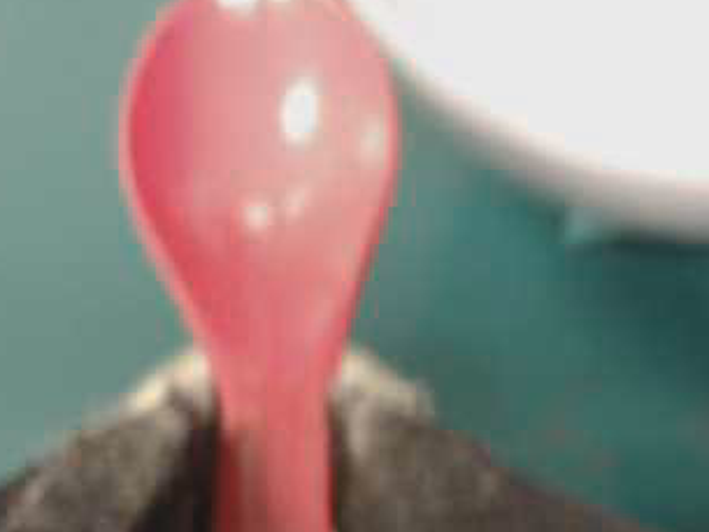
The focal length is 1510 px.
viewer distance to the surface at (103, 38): 35.5 cm
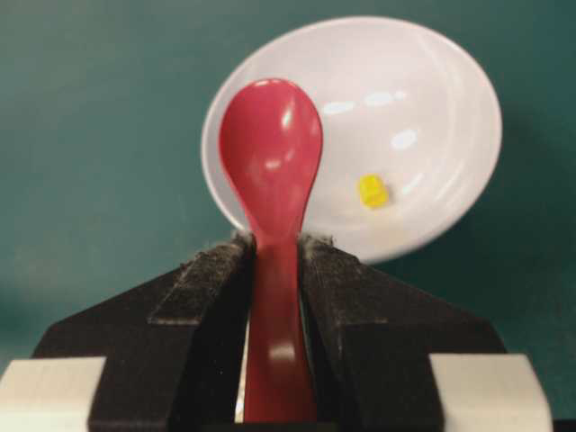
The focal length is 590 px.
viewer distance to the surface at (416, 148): 33.6 cm
